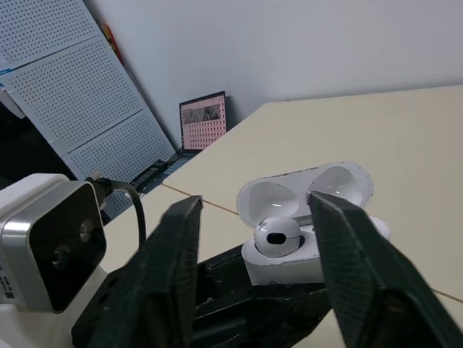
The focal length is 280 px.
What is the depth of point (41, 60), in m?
1.108
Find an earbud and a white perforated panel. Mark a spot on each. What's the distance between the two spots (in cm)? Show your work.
Earbud: at (278, 233), depth ≈ 9.8 cm
White perforated panel: at (65, 72), depth ≈ 115.8 cm
Difference across the image ≈ 83.8 cm
Depth difference = 115.8 - 9.8 = 106.0 cm
Total distance = √(difference across the image² + depth difference²) = √(83.8² + 106.0²) = 135.1 cm
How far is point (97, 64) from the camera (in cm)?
121.9
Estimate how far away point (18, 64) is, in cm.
107.2
